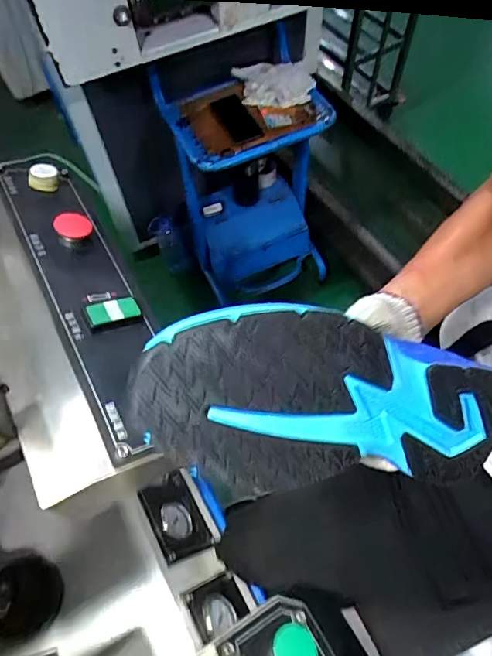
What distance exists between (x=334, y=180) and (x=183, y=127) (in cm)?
55.2

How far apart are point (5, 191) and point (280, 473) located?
51.6cm

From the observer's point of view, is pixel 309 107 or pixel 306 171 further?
pixel 306 171

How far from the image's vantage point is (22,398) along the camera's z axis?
415 mm

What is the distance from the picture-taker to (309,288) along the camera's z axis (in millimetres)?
1595

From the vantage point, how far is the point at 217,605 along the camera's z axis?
1.903 feet

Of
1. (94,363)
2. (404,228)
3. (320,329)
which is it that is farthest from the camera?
(404,228)

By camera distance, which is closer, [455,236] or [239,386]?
[239,386]

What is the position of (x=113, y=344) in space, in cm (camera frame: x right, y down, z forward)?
(-13.0, 1.6, 45.4)

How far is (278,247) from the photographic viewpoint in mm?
1532

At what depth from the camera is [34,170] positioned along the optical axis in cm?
57.2

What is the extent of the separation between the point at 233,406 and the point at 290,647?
12.46 inches

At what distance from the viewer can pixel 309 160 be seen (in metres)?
1.410

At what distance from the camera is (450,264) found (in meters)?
0.449

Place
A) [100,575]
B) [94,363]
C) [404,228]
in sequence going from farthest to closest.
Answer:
[404,228] → [100,575] → [94,363]

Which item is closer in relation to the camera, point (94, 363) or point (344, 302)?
point (94, 363)

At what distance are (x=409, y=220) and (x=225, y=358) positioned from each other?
1.524 meters

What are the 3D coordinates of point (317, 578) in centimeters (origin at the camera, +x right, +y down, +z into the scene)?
(8.2, 28.8, 53.1)

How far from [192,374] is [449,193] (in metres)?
1.641

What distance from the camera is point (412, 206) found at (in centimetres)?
156.6

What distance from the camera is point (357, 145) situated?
4.831 feet

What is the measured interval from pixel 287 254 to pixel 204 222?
11.69 inches

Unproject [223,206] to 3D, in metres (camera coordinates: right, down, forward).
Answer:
(-0.073, -0.387, 1.475)
